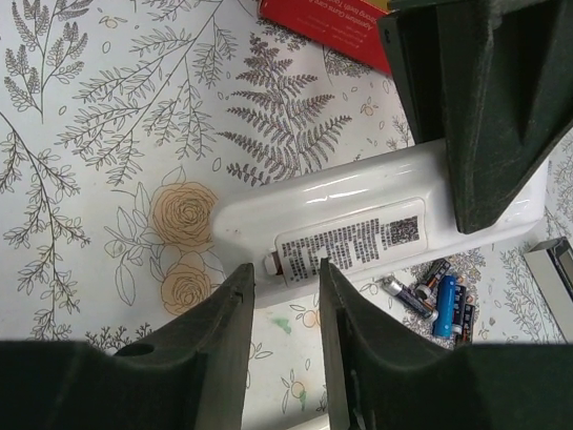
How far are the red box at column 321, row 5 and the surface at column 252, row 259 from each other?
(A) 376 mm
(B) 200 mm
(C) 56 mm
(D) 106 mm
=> B
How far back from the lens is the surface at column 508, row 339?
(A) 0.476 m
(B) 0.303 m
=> B
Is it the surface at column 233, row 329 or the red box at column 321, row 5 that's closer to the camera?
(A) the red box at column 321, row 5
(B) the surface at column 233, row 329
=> B
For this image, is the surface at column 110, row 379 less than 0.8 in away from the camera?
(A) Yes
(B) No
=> B
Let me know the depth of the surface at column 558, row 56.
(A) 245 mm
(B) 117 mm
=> B
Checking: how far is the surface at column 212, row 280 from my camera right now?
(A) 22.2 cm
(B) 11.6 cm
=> A
